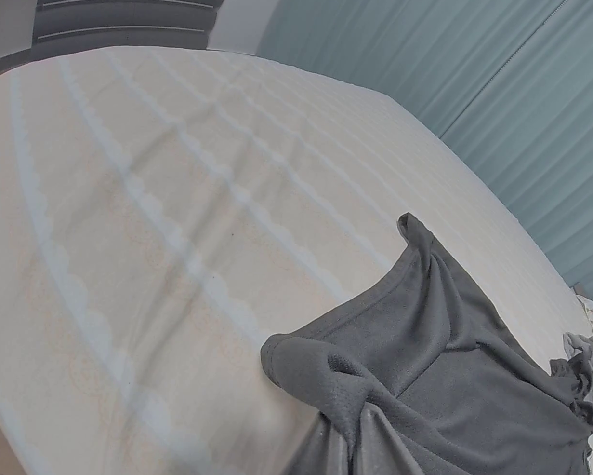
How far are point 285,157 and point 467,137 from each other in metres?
1.432

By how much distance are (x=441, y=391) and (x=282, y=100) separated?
48.7 centimetres

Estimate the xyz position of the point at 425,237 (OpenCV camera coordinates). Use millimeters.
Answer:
(157, -4, 280)

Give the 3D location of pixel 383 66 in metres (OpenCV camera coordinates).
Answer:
(0.488, -1.102, 1.384)

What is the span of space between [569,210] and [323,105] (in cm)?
152.9

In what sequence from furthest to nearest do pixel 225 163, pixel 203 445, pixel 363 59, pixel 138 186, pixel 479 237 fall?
pixel 363 59 → pixel 479 237 → pixel 225 163 → pixel 138 186 → pixel 203 445

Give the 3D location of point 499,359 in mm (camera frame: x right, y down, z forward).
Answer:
(236, 139, 207)

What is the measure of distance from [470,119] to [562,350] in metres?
1.330

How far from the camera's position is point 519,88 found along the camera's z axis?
92.1 cm

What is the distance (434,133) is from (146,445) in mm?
1699

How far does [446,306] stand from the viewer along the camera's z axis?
0.720ft

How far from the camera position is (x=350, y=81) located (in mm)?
1561

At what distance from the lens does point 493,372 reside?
196mm

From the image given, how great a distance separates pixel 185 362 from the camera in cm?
12.6

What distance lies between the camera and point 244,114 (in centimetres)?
33.8

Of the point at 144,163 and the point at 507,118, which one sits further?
the point at 507,118

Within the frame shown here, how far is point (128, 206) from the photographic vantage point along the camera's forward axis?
17.7 centimetres

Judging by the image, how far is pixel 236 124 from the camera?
0.311m

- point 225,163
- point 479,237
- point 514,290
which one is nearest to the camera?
point 225,163

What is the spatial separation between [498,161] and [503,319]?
1324mm

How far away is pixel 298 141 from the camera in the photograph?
345mm

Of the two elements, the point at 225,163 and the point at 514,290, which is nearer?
the point at 225,163

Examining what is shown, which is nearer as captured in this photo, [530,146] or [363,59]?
[530,146]
